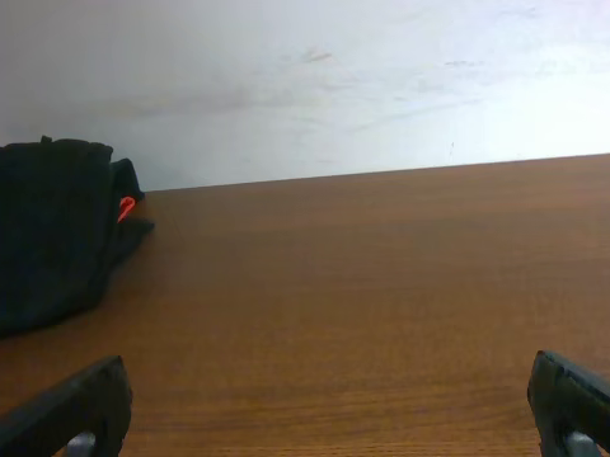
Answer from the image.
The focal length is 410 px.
How far from the camera would you say the spot at (x=314, y=150) is, in inches? Just the number. 24
Is it the spot at (x=374, y=165) or the spot at (x=71, y=239) that's farther from the camera? spot at (x=374, y=165)
Depth to the spot at (x=329, y=397), please. Use inches. Just the number. 11
Depth reading at the spot at (x=243, y=220), in inches? Just the number. 21
what's the real distance the spot at (x=314, y=150) to the spot at (x=191, y=331)
Use inches. Just the number. 13
the spot at (x=191, y=331) further from lens than the spot at (x=543, y=34)
True or false? false
